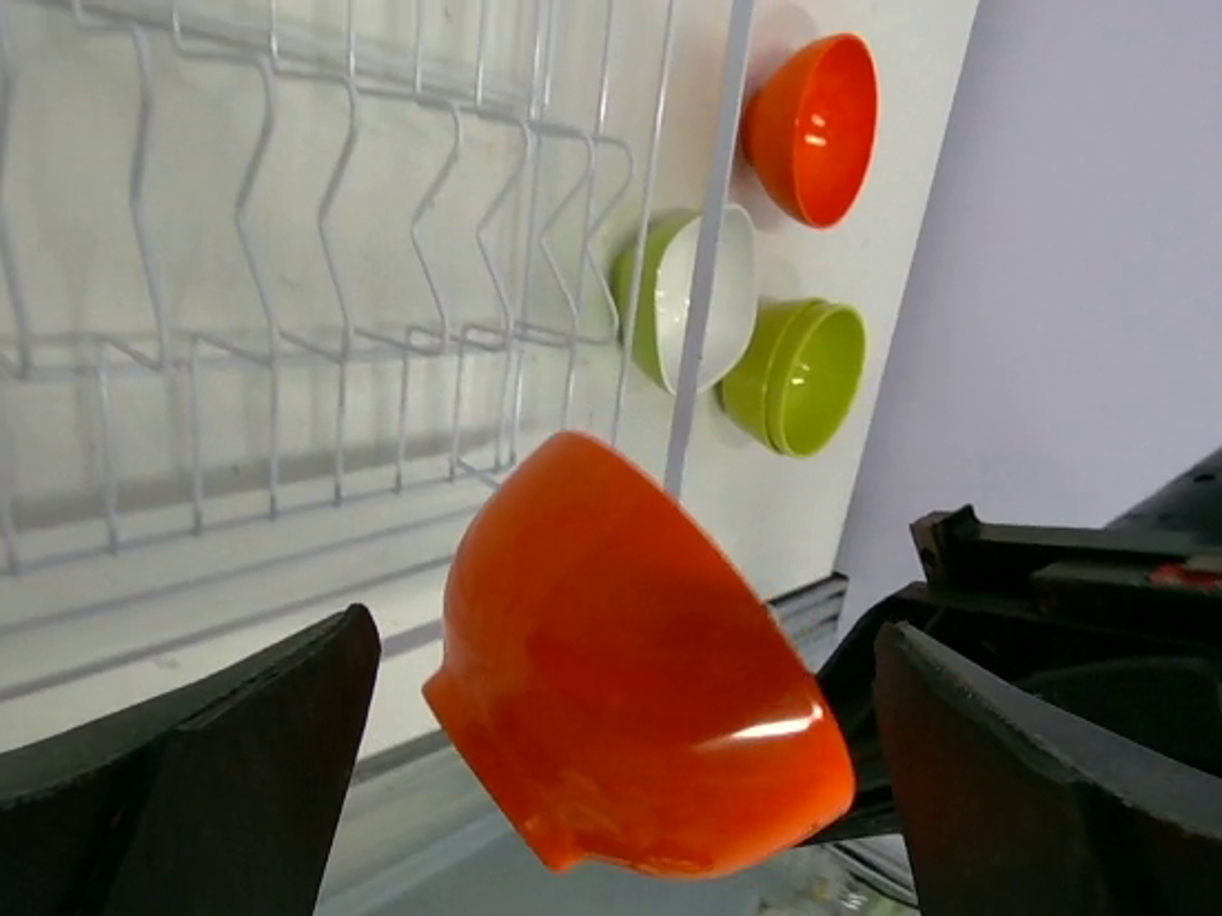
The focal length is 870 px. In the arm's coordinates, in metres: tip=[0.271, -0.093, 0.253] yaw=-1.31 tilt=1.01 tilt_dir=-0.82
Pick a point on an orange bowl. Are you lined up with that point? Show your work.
Orange bowl: pixel (624, 693)
Spot straight below the gripper: (32, 385)
Offset right in the picture ≈ 0.003 m
Offset up in the picture ≈ -0.014 m
Picture right, in the arm's axes = (cos(yaw), sin(yaw)) = (cos(-1.31), sin(-1.31)) = (0.258, -0.966)
Picture up, in the arm's axes = (-sin(yaw), cos(yaw)) = (0.966, 0.258)
Move = offset right × picture right + offset up × picture up = 0.003 × (0.258, -0.966) + (-0.014) × (0.966, 0.258) = (-0.013, -0.007) m
Target = tip + move = (0.271, -0.093) + (-0.013, -0.007) = (0.258, -0.100) m
Distance to move = √((-0.013)² + (-0.007)²) = 0.015 m
Lined up (within 0.02 m)? 0.015 < 0.02, so yes
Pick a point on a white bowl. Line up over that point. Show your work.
White bowl: pixel (737, 271)
Spot straight below the gripper: (32, 385)
Offset right in the picture ≈ 0.376 m
Offset up in the picture ≈ -0.014 m (measured in the arm's xy plane; from this camera angle, the point appears above the landing spot)
Picture right, in the arm's axes = (cos(yaw), sin(yaw)) = (cos(-1.31), sin(-1.31)) = (0.258, -0.966)
Picture up, in the arm's axes = (-sin(yaw), cos(yaw)) = (0.966, 0.258)
Move = offset right × picture right + offset up × picture up = 0.376 × (0.258, -0.966) + (-0.014) × (0.966, 0.258) = (0.083, -0.367) m
Target = tip + move = (0.271, -0.093) + (0.083, -0.367) = (0.354, -0.460) m
Distance to move = √(0.083² + (-0.367)²) = 0.376 m
Lined up to begin with (within 0.02 m)? 0.376 ≥ 0.02, so no
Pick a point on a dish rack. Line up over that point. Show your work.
Dish rack: pixel (284, 245)
Spot straight below the gripper: (32, 385)
Offset right in the picture ≈ 0.099 m
Offset up in the picture ≈ 0.030 m
Picture right, in the arm's axes = (cos(yaw), sin(yaw)) = (cos(-1.31), sin(-1.31)) = (0.258, -0.966)
Picture up, in the arm's axes = (-sin(yaw), cos(yaw)) = (0.966, 0.258)
Move = offset right × picture right + offset up × picture up = 0.099 × (0.258, -0.966) + 0.030 × (0.966, 0.258) = (0.055, -0.088) m
Target = tip + move = (0.271, -0.093) + (0.055, -0.088) = (0.326, -0.181) m
Distance to move = √(0.055² + (-0.088)²) = 0.104 m
Lined up to begin with (within 0.02 m)? 0.104 ≥ 0.02, so no
